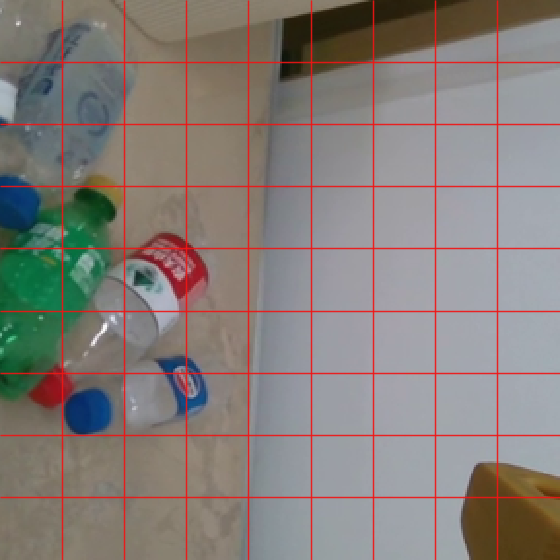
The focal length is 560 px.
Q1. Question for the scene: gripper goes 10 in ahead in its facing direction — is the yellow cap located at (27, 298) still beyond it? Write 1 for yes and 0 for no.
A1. 0

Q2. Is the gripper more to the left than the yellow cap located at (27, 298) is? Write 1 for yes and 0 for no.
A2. 0

